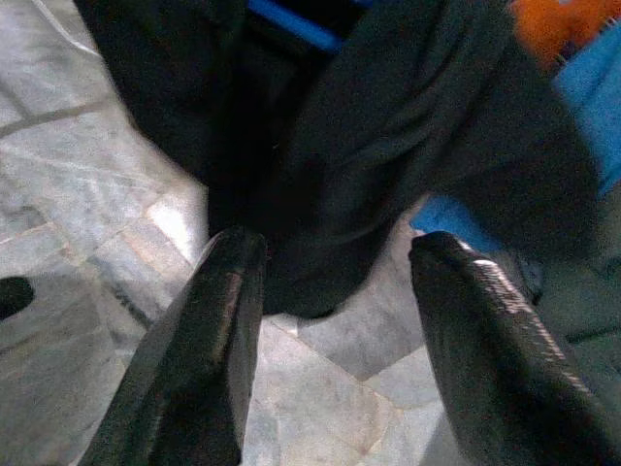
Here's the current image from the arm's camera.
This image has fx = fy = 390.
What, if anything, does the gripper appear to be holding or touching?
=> It isn't clear that the gripper is holding anything, though dark fabric hangs very near its fingers.
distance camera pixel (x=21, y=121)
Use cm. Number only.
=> 80.4
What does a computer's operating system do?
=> It manages the computer's hardware and lets other programs run.
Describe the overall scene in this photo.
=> A blurry piece of dark fabric hangs above a pale, stone-patterned floor, with two dark gripper fingers reaching in from the bottom. Bright blue and orange items show near the upper right corner.
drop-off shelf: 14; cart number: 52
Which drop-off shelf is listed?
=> Shelf 14
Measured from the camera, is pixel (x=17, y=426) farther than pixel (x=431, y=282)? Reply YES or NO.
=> YES
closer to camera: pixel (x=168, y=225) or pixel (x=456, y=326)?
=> pixel (x=456, y=326)
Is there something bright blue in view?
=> Yes, there is something bright blue on the right side of the photo.
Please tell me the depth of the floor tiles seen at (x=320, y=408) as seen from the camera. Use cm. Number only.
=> 79.5
